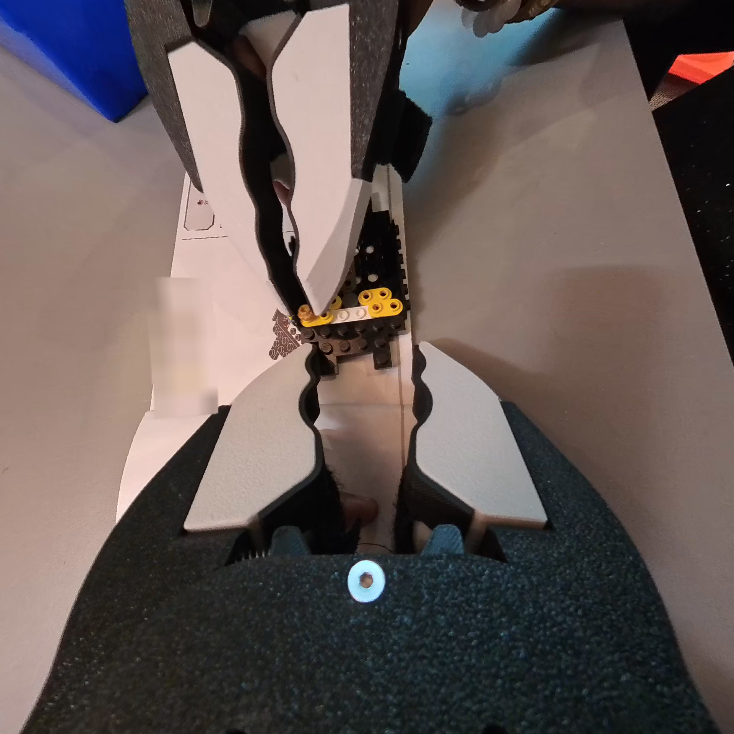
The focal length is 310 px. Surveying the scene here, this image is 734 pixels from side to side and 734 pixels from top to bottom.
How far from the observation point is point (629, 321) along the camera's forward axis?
5.61 inches

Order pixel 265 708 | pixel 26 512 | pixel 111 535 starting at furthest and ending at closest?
pixel 26 512 → pixel 111 535 → pixel 265 708

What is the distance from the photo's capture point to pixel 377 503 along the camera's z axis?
13.0cm

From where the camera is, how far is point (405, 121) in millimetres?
115

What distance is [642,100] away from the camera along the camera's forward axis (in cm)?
17.3

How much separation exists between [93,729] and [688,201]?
0.266 meters

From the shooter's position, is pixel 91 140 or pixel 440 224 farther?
pixel 91 140

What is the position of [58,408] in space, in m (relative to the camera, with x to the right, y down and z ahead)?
(-0.157, 0.021, 0.156)

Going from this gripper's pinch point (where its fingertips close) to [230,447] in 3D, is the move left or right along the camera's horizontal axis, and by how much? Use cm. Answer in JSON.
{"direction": "left", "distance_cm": 3.5}

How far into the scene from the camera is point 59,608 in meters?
0.132

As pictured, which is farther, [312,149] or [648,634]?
[312,149]

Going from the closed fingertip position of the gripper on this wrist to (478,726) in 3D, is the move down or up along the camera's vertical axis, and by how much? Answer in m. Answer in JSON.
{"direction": "down", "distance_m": 0.051}

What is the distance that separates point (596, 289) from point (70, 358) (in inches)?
10.63

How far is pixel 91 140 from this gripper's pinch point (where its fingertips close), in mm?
238

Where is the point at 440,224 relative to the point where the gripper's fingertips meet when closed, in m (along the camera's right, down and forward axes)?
(0.039, -0.067, 0.020)

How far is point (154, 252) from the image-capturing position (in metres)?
0.176

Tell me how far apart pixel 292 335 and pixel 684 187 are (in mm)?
218

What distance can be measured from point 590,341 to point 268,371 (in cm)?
14.2

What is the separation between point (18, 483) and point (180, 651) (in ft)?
0.583

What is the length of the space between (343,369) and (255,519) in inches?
3.56

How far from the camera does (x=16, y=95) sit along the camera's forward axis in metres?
0.221

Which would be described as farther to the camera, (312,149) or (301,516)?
(312,149)

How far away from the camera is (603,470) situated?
12.8 centimetres

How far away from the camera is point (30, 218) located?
0.191m

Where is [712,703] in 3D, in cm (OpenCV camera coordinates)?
(11.9, 11.6, 10.6)

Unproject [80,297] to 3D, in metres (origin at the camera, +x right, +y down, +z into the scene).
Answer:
(-0.160, -0.039, 0.173)

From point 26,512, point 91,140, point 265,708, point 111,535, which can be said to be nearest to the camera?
point 265,708
